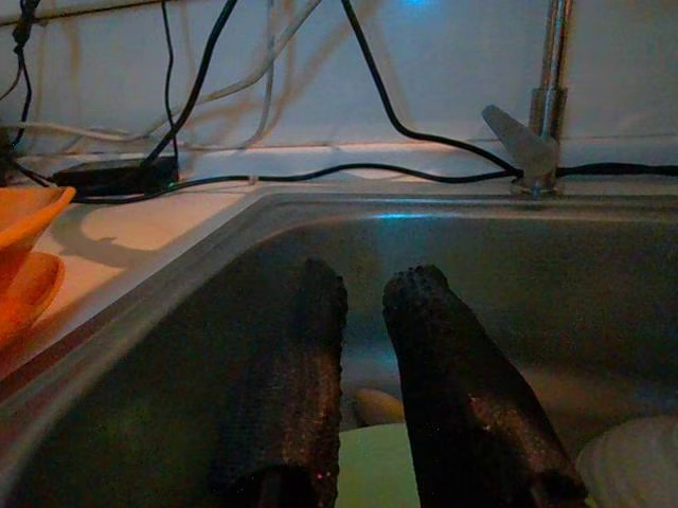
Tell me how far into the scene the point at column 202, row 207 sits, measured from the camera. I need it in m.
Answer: 0.419 m.
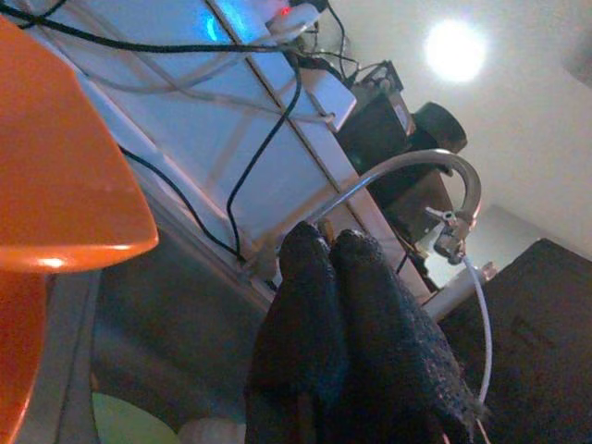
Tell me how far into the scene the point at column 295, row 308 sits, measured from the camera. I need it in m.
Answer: 0.066 m.
